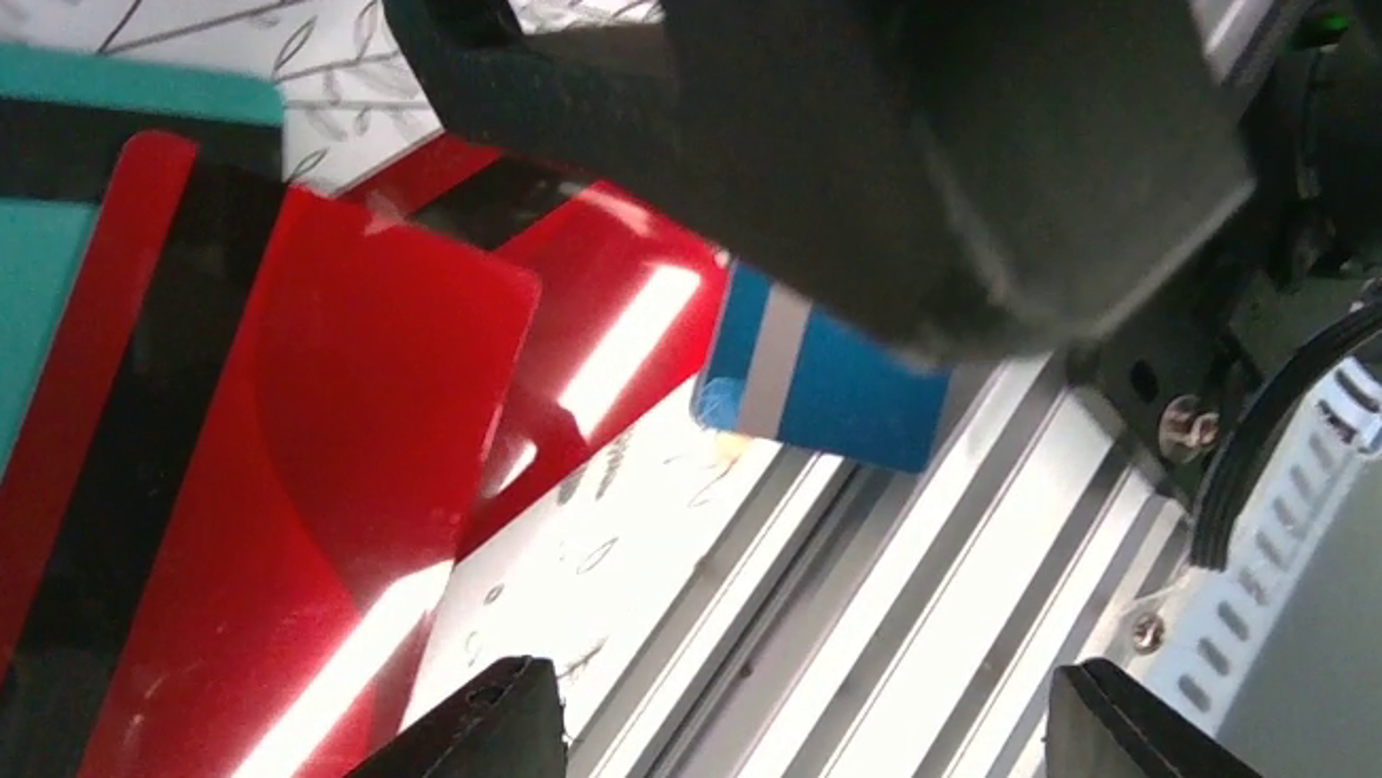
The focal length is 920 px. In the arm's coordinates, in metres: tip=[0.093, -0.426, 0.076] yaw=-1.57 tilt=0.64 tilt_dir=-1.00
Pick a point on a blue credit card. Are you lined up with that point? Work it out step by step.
Blue credit card: pixel (804, 384)
Spot straight below the gripper: (591, 546)
Error right in the picture ≈ 0.041 m
Error up in the picture ≈ 0.025 m
Picture right, in the arm's axes = (cos(yaw), sin(yaw)) = (cos(-1.57), sin(-1.57)) = (0.001, -1.000)
Picture up, in the arm's axes = (-sin(yaw), cos(yaw)) = (1.000, 0.001)
Move = error right × picture right + error up × picture up = 0.041 × (0.001, -1.000) + 0.025 × (1.000, 0.001) = (0.025, -0.041) m
New position = tip + move = (0.093, -0.426) + (0.025, -0.041) = (0.118, -0.467) m
Distance to move = √(0.025² + (-0.041)²) = 0.048 m
Lined up (within 0.02 m)? 0.048 ≥ 0.02, so no
